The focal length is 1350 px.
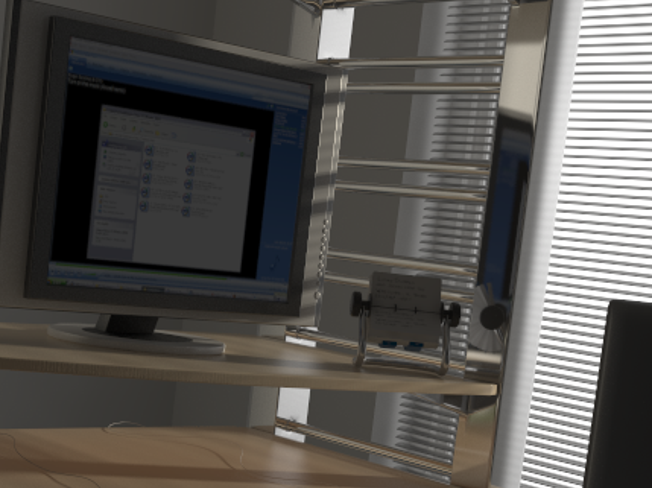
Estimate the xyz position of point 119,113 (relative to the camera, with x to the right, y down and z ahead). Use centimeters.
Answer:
(-26, -16, 174)

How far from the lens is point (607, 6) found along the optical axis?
2942mm

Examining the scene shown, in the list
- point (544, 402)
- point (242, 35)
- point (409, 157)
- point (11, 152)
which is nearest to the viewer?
point (11, 152)

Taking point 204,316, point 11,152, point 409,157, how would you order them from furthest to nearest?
1. point 409,157
2. point 204,316
3. point 11,152

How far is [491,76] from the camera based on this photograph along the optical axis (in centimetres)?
329

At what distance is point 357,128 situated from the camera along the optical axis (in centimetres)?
339

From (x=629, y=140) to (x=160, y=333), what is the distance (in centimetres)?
133

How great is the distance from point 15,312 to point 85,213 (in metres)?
1.84

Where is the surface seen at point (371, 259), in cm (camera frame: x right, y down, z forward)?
(7, 2, 214)

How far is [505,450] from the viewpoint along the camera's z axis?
6.26 feet

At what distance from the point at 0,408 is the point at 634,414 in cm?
283

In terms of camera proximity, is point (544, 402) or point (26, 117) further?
point (544, 402)

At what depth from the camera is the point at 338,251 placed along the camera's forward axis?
2195mm

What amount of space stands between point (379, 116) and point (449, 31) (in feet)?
0.86

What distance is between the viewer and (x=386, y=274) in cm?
191

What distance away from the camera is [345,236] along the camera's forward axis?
3385mm

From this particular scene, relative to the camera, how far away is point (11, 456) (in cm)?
175

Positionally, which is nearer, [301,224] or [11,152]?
[11,152]

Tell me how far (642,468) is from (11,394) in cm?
284

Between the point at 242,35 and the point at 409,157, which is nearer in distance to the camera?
the point at 409,157

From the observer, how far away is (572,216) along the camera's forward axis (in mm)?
3113

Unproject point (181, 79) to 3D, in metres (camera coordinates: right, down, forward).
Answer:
(-0.19, -0.21, 1.79)

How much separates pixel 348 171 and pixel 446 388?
5.34 feet
